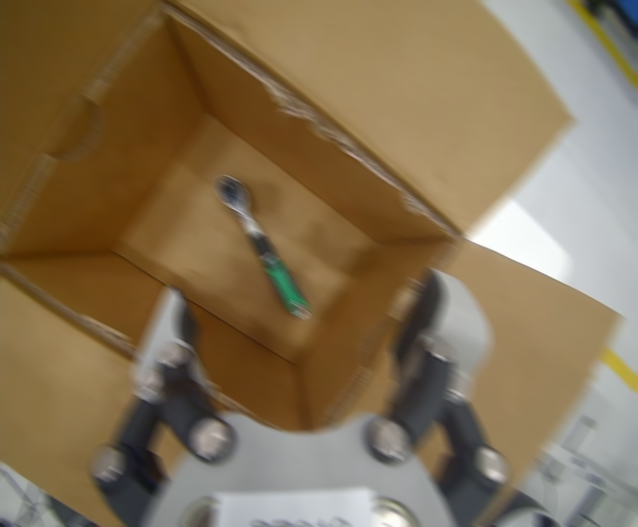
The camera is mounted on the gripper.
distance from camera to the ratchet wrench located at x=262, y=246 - 31.3cm
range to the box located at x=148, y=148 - 24.0cm
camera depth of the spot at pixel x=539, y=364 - 15.9cm
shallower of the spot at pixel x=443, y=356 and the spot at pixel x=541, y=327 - The spot at pixel x=443, y=356
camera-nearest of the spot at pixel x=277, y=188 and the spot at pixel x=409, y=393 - The spot at pixel x=409, y=393
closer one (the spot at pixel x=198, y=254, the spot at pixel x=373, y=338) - The spot at pixel x=373, y=338
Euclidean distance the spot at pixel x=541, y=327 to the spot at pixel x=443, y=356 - 14.9cm
